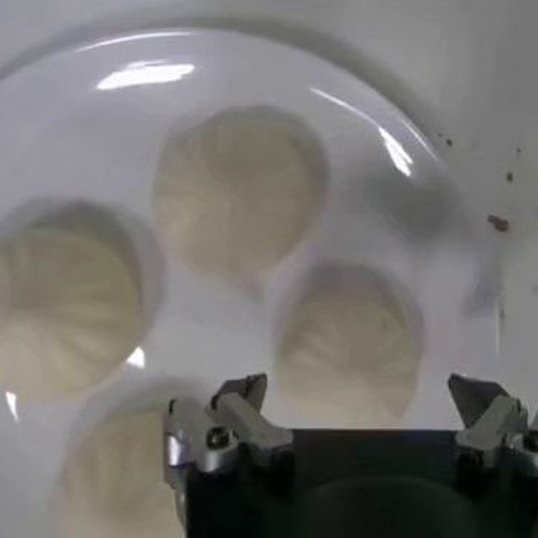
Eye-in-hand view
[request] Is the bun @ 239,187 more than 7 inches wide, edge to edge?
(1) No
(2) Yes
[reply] 1
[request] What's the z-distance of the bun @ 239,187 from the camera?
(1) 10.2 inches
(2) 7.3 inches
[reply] 1
